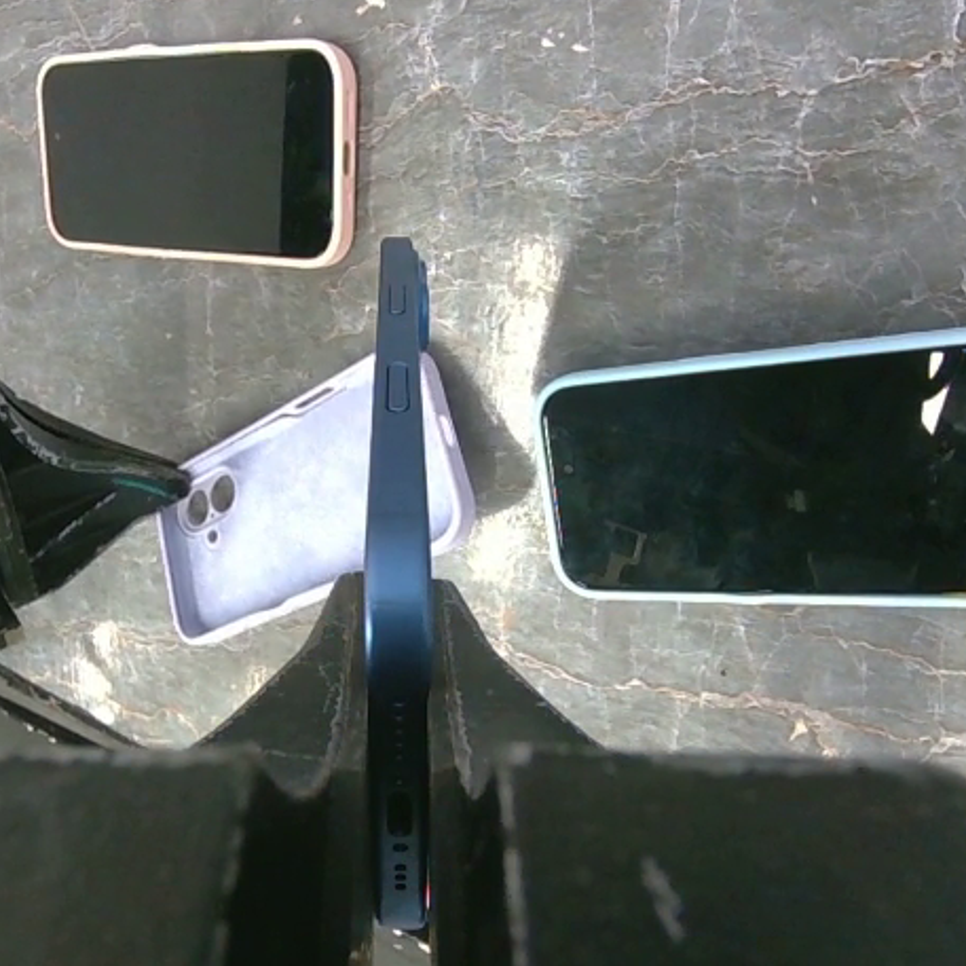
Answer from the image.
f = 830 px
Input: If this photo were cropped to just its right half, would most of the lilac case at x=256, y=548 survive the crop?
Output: no
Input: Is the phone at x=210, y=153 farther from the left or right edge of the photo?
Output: right
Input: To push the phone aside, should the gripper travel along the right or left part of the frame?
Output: left
